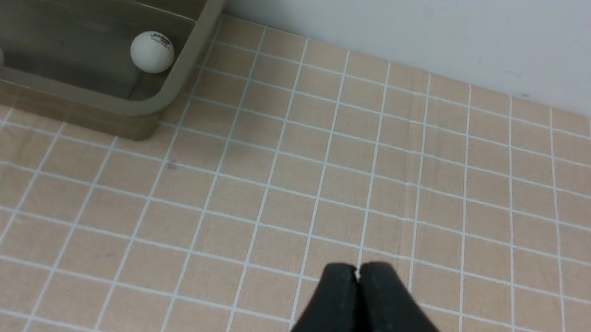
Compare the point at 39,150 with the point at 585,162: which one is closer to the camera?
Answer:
the point at 39,150
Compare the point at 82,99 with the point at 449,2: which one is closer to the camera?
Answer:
the point at 82,99
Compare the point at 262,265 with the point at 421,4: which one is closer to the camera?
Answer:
the point at 262,265
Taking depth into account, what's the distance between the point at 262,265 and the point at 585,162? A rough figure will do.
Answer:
about 0.37 m
